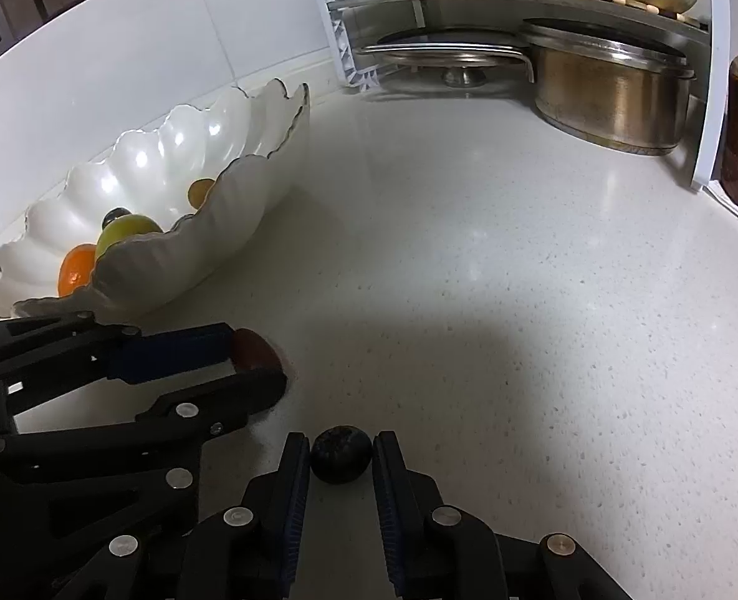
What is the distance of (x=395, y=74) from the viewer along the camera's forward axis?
1.478ft

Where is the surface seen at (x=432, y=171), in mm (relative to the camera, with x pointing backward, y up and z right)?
(-259, 90, 45)

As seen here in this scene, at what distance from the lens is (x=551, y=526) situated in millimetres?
99

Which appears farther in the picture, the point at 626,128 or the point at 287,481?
the point at 626,128

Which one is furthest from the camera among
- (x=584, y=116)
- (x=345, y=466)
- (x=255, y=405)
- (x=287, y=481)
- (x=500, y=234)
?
(x=584, y=116)

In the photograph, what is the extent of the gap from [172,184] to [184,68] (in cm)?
16.9

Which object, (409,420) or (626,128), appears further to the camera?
(626,128)

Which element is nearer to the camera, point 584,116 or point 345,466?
point 345,466

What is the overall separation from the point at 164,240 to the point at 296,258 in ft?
0.273

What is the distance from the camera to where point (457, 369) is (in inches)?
5.82

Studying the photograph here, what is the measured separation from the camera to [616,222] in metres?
0.195

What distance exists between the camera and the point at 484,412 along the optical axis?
13.3 centimetres

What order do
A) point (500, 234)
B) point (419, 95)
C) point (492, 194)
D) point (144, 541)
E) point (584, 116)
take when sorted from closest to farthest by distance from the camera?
point (144, 541)
point (500, 234)
point (492, 194)
point (584, 116)
point (419, 95)

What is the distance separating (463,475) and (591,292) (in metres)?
0.107

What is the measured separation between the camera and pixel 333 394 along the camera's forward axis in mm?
150

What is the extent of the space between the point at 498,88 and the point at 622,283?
0.330m

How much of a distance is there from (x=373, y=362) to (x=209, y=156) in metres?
0.267

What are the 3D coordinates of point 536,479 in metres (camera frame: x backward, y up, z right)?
(-0.111, -0.059, 0.058)

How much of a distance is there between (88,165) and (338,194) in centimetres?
26.9

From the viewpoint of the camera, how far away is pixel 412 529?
70 mm

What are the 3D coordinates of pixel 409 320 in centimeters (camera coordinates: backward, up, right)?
(-16.9, -0.9, 1.8)

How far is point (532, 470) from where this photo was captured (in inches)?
4.48

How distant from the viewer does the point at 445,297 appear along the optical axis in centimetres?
17.5
